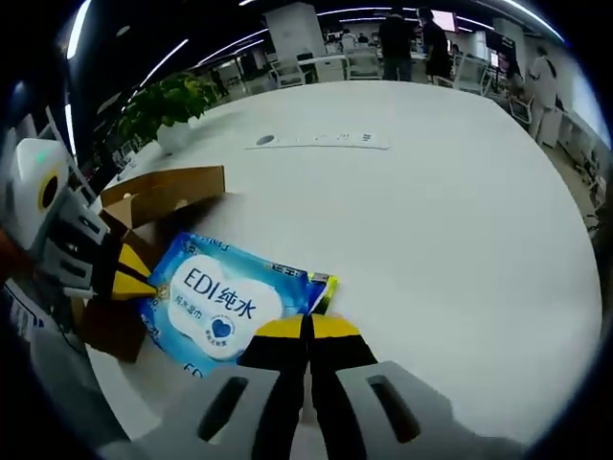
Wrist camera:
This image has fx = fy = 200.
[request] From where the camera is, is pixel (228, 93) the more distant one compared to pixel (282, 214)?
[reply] Yes.
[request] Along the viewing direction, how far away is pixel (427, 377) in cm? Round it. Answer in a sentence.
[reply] Pixel (427, 377) has a depth from the camera of 10cm.
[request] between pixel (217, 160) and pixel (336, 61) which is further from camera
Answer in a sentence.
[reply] Between pixel (336, 61) and pixel (217, 160), the one that lies farther from the camera is pixel (336, 61).
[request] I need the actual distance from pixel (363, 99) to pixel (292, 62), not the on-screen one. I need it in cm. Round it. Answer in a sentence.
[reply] Going straight from pixel (363, 99) to pixel (292, 62) covers 291cm.
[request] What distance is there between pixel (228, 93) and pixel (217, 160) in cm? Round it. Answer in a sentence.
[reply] Pixel (217, 160) lies at a distance from pixel (228, 93) of about 583cm.
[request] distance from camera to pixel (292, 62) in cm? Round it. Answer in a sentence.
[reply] Pixel (292, 62) is at a depth of 236cm.
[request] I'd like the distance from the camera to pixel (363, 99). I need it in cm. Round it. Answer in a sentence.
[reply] Pixel (363, 99) sits 47cm from the camera.
